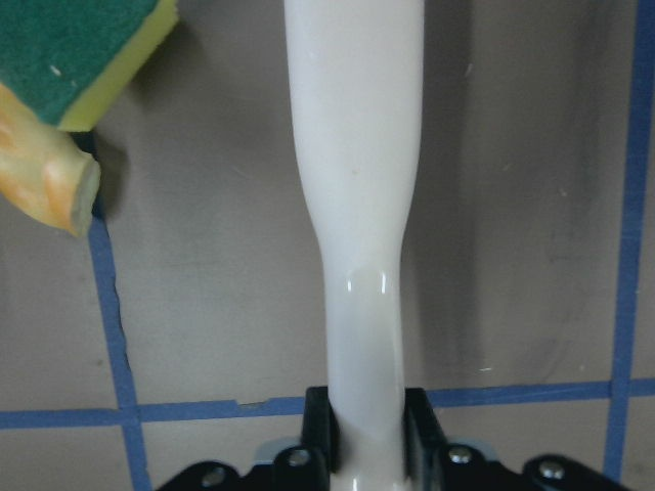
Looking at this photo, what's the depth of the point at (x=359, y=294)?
5.8 in
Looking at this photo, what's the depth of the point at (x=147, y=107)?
8.0 in
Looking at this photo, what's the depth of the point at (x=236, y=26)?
7.7 in
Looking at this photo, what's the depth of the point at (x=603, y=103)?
8.0 in
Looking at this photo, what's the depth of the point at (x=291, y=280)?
8.7 in
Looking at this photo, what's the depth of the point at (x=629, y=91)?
7.9 in
